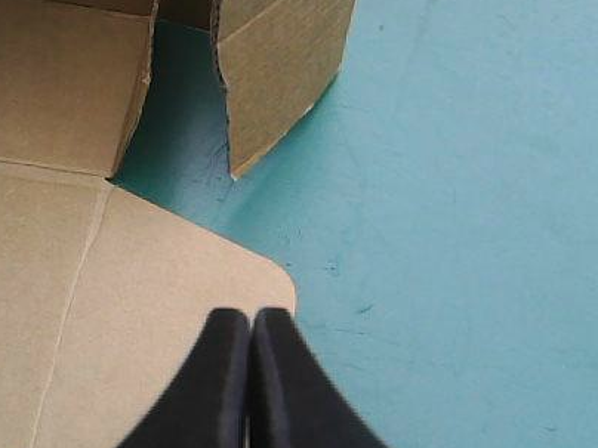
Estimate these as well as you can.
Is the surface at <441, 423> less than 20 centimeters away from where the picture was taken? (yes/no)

No.

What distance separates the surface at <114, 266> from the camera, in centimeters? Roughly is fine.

Roughly 33 centimeters.

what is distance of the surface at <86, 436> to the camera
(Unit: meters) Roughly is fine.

Roughly 0.30 meters.

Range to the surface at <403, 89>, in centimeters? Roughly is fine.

Roughly 38 centimeters.

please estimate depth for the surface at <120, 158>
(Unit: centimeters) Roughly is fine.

Roughly 34 centimeters.

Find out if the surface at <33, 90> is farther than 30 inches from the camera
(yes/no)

No.

